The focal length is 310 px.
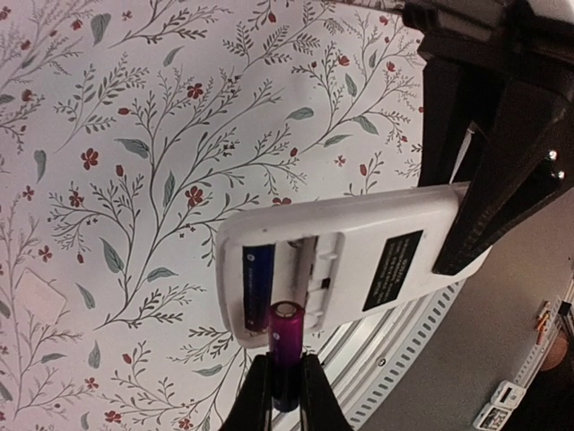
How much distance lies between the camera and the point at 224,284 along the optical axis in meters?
0.09

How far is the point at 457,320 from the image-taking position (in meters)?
0.34

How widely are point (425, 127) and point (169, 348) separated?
0.26 m

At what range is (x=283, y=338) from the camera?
8.0 cm

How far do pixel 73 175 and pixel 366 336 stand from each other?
32.0cm

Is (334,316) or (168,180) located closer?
(334,316)

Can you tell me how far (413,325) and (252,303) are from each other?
11.50 inches

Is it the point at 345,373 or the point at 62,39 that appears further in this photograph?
the point at 345,373

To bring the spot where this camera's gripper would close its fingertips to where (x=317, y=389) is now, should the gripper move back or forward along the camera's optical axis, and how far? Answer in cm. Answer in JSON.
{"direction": "back", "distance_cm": 2.2}

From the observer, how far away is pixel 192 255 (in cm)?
24.5

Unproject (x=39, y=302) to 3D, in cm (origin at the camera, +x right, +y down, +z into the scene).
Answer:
(-22.3, 8.3, 20.7)

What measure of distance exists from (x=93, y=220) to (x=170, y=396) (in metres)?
0.18

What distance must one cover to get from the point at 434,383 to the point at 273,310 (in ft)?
1.28

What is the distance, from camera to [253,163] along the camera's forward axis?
253 millimetres

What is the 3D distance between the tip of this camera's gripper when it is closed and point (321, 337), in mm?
208

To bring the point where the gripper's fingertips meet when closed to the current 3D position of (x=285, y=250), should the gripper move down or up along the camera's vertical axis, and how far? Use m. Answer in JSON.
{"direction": "up", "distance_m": 0.041}

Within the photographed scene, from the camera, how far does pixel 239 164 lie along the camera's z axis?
0.25 metres

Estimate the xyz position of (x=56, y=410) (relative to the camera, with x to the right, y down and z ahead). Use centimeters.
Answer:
(-24.1, 21.2, 21.2)

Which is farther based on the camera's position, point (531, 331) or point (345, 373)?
point (531, 331)

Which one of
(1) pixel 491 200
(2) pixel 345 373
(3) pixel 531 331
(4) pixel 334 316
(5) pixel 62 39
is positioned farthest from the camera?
(3) pixel 531 331

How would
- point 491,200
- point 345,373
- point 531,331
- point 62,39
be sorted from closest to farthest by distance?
point 491,200 → point 62,39 → point 345,373 → point 531,331

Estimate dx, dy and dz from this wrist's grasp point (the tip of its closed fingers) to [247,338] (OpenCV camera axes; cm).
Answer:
(-1.3, -0.7, 0.9)

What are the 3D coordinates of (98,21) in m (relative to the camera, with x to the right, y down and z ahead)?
(-0.167, -0.170, 0.203)

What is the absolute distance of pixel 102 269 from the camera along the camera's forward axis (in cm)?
22.4

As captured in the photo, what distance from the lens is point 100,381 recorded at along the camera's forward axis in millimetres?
226

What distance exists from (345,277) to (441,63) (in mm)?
89

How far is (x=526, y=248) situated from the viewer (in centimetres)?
37.5
